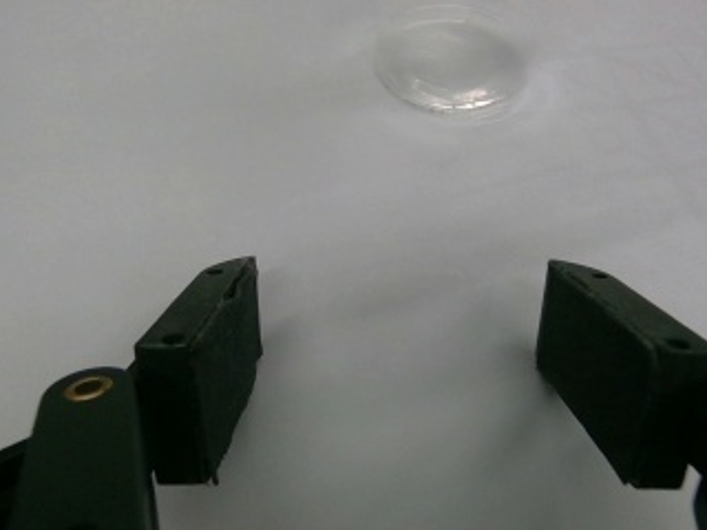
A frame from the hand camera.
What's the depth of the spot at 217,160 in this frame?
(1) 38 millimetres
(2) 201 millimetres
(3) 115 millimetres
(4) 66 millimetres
2
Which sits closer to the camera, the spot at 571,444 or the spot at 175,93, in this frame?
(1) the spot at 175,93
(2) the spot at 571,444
2
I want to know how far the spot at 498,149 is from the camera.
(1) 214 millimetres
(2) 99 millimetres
1
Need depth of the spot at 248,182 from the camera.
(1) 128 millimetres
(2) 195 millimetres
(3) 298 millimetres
2
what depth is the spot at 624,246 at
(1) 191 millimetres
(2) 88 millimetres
1
